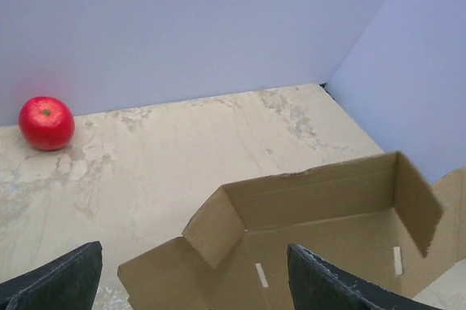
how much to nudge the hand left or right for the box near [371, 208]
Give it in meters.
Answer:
Right: 0.115 m
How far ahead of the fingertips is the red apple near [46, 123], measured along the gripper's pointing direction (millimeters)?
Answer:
About 298 mm
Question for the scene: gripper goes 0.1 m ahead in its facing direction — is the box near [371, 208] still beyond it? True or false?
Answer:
False
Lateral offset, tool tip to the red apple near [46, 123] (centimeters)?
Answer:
Left: 22.3 cm
